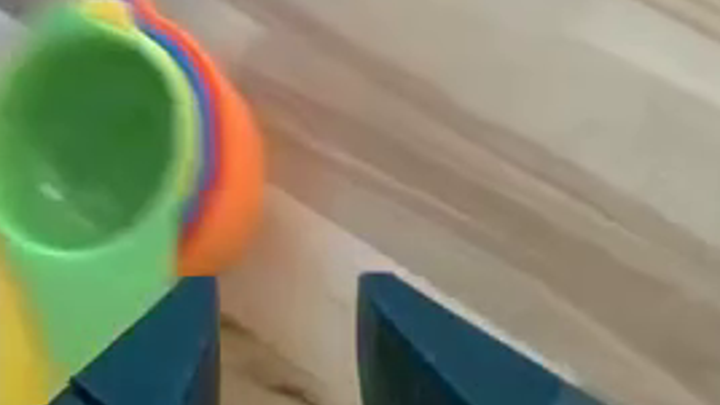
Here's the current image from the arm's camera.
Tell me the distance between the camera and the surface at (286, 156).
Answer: About 28.9 cm
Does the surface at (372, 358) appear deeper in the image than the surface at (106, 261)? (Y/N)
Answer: N
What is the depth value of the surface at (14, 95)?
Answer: About 24.3 cm
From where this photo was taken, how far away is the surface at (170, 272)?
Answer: About 23.0 cm
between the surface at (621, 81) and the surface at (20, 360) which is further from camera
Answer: The surface at (621, 81)
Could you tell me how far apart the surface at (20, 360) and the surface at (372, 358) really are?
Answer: About 16.6 cm
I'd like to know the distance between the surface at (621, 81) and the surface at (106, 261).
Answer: About 16.2 cm
